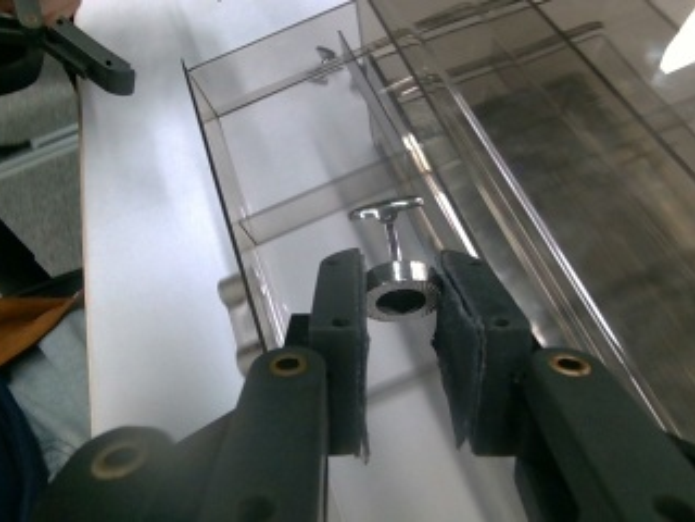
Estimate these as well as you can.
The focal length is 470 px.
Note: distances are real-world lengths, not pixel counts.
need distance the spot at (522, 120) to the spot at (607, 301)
~0.112 m
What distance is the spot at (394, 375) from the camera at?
~0.218 m
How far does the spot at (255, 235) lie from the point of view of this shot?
~0.264 m
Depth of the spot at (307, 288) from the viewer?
~0.244 m
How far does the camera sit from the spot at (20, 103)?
~1.395 m
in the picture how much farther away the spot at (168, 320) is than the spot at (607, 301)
~0.033 m
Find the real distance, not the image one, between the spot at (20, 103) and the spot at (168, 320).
~1.518 m
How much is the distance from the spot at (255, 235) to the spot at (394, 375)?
~0.109 m
